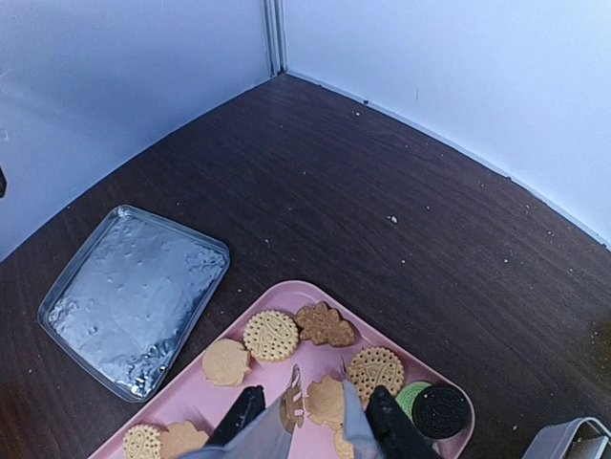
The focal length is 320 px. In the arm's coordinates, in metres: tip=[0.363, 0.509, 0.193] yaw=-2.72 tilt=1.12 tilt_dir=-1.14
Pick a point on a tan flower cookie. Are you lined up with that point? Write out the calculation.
Tan flower cookie: pixel (325, 400)
Going straight down, the gripper lands at: (320, 435)
Error right in the picture: about 0.004 m
Error up in the picture: about 0.028 m
Picture right, in the arm's axes = (cos(yaw), sin(yaw)) = (cos(-2.72), sin(-2.72)) = (-0.912, -0.409)
Picture up, in the arm's axes = (-sin(yaw), cos(yaw)) = (0.409, -0.912)
Move = error right * picture right + error up * picture up = 0.004 * (-0.912, -0.409) + 0.028 * (0.409, -0.912) = (0.008, -0.027) m
Target = tip + move = (0.363, 0.509) + (0.008, -0.027) = (0.371, 0.482) m
Distance to move = sqrt(0.008^2 + (-0.027)^2) = 0.028 m
Lined up (within 0.02 m)? 0.028 >= 0.02, so no
